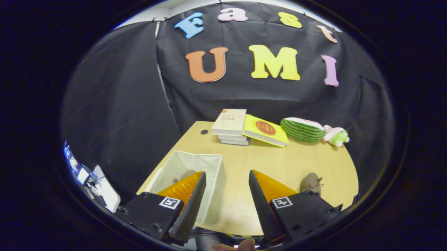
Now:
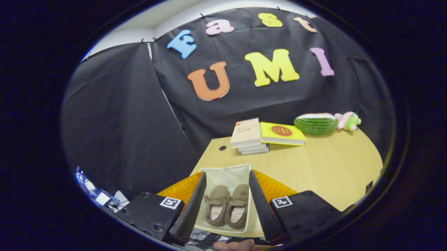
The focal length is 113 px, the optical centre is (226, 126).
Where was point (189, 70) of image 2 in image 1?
[189, 50]
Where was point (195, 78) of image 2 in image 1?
[193, 59]
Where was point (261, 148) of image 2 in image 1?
[241, 140]
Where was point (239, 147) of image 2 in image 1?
[219, 135]
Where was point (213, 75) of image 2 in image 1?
[212, 58]
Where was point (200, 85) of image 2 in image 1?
[196, 66]
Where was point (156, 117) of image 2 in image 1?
[145, 92]
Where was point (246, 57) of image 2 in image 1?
[251, 47]
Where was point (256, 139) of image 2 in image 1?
[238, 130]
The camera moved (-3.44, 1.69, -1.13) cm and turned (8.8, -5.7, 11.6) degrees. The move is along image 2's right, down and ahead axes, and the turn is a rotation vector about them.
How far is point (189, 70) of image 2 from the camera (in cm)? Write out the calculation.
In image 1: (189, 50)
Lens distortion: too large to triangulate
Estimated depth ≈ 77.4 cm
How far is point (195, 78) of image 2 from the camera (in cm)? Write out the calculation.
In image 1: (193, 59)
Lens distortion: too large to triangulate
Estimated depth ≈ 79.8 cm
